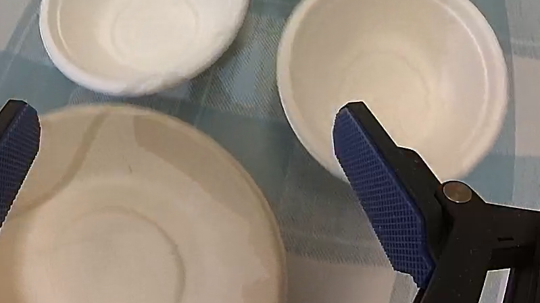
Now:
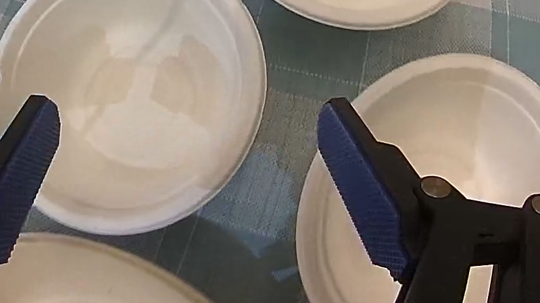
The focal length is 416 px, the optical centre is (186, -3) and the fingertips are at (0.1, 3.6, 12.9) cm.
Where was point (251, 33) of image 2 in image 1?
out of view
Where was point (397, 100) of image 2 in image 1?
[346, 6]
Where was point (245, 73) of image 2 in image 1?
out of view
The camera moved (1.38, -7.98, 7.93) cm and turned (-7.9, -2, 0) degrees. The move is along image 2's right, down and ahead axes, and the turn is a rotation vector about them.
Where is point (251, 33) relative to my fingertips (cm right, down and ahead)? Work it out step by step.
In image 1: out of view, so can't triangulate
Depth by eye ≈ 18.8 cm
Right of the camera = (x - centre x) * depth / focal length = (251 - 186) * 18.8 / 416 = 2.9 cm
Down from the camera = (y - centre y) * depth / focal length = (33 - (-3)) * 18.8 / 416 = 1.6 cm
Offset = (right, down, depth) - fingertips = (2.9, 1.6, 18.8) - (0.1, 3.6, 12.9) = (2.8, -2.0, 5.9) cm
Between the fingers? no
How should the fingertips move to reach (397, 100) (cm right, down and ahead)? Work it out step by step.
In image 1: (346, 6)
Lens distortion: too large to triangulate
Depth by eye ≈ 16.4 cm
Right of the camera ≈ 9.4 cm
Down from the camera ≈ 4.6 cm
Offset = (right, down, depth) - fingertips = (9.4, 4.6, 16.4) - (0.1, 3.6, 12.9) = (9.3, 1.0, 3.5) cm
Between the fingers? no
